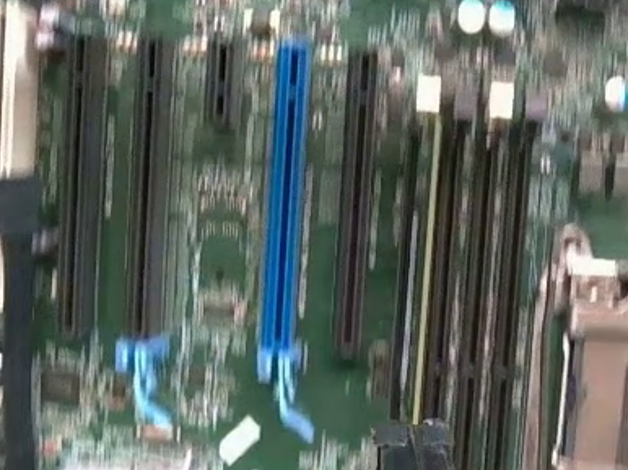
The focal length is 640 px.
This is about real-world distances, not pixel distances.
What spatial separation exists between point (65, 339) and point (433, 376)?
4.51 inches

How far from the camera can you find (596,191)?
189 mm

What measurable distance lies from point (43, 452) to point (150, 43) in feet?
0.430

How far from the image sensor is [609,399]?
192mm

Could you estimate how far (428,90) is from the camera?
0.574 feet

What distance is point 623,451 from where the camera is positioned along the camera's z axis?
0.632 ft

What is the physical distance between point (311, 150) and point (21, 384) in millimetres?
111

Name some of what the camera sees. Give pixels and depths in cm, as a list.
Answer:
- ram (427,249): 19.4 cm

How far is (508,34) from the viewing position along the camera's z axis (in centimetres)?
19.0

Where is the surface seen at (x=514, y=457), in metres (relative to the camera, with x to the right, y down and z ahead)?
(0.063, 0.070, 0.196)

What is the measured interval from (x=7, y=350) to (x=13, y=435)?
0.028 meters

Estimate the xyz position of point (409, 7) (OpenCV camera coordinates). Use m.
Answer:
(0.029, -0.069, 0.192)

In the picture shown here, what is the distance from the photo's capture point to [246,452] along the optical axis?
204 millimetres

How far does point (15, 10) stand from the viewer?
18.6 cm

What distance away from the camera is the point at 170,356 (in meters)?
0.204
